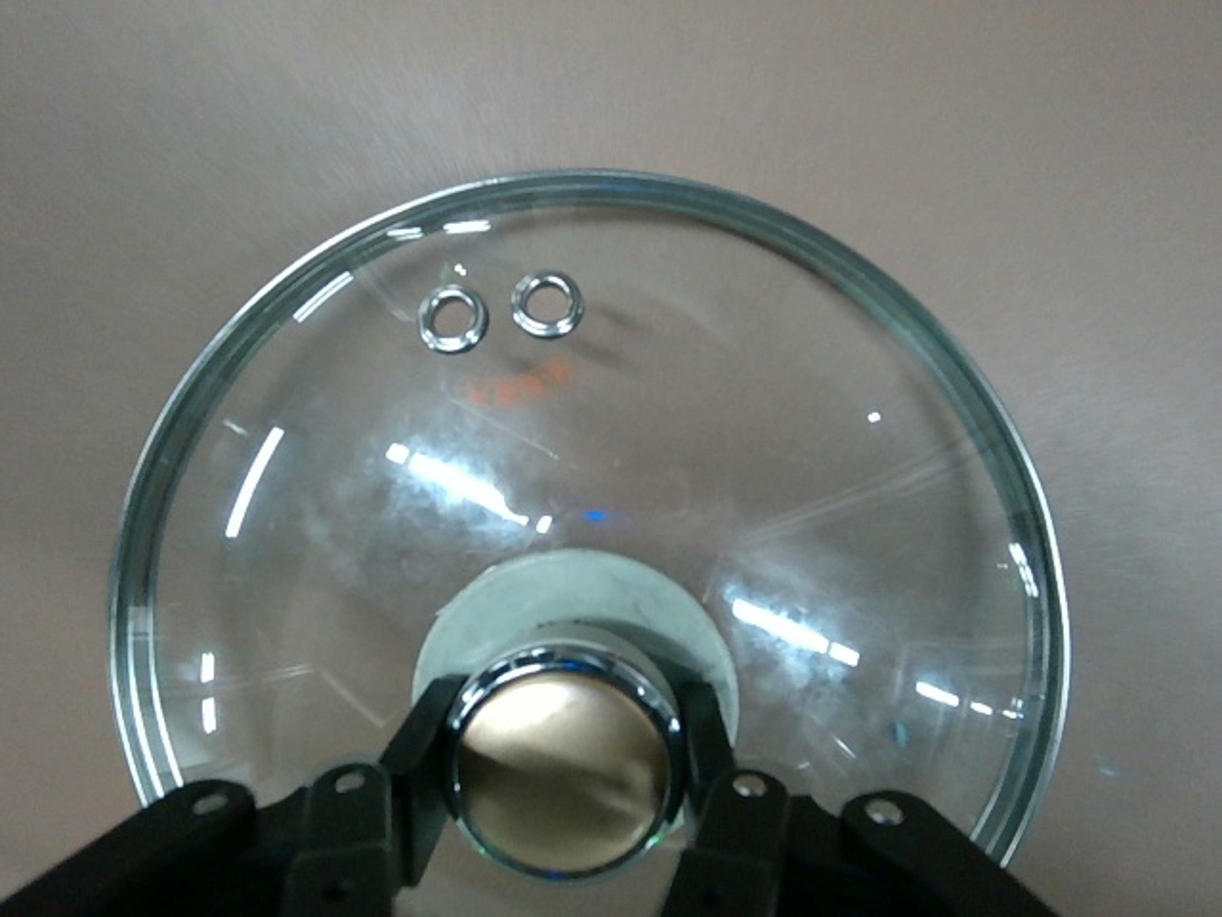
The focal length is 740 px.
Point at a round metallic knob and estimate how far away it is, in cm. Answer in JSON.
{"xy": [566, 734], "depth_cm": 12.5}
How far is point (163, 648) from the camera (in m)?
0.198
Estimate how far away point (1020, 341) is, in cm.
19.4
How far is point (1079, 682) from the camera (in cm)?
21.1
